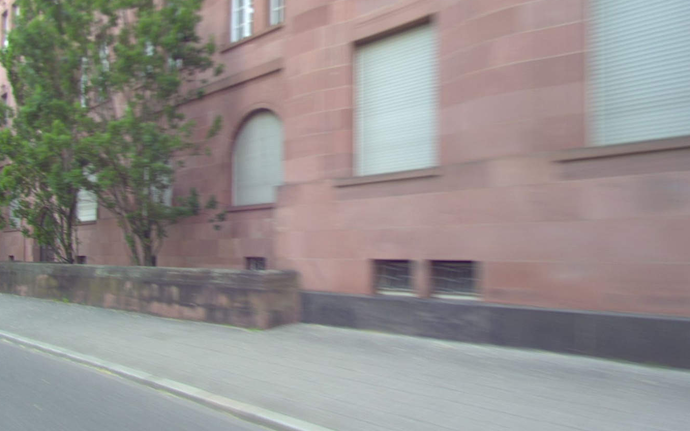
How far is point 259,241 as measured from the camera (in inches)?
503

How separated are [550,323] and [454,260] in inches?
58.4

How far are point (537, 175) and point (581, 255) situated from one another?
109cm

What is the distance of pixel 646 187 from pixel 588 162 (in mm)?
680

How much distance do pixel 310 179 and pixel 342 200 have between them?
851 millimetres

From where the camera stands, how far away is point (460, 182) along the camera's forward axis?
24.3 feet

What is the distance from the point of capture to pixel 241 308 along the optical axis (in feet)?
28.7

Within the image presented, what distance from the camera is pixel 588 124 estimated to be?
6714 mm

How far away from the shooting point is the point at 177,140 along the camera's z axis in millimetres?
11602

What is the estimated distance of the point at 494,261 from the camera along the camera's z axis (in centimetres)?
708

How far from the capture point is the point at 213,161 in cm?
1419

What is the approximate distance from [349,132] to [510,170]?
2.95 meters

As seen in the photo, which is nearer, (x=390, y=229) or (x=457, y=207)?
(x=457, y=207)

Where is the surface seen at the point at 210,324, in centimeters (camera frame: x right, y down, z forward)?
(-247, 195, 919)

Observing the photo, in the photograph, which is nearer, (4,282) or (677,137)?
(677,137)

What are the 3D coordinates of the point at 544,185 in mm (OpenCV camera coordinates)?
(2445, -352, 6716)

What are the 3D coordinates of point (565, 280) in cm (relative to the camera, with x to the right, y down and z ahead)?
(265, 78, 657)

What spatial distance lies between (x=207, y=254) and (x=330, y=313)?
6608 millimetres

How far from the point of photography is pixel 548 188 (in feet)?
22.1

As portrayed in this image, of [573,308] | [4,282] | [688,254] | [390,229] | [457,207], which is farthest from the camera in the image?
[4,282]

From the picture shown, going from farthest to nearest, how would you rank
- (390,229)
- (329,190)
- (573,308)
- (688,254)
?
(329,190)
(390,229)
(573,308)
(688,254)

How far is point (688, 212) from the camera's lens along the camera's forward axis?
5869 mm

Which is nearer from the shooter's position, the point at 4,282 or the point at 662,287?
the point at 662,287
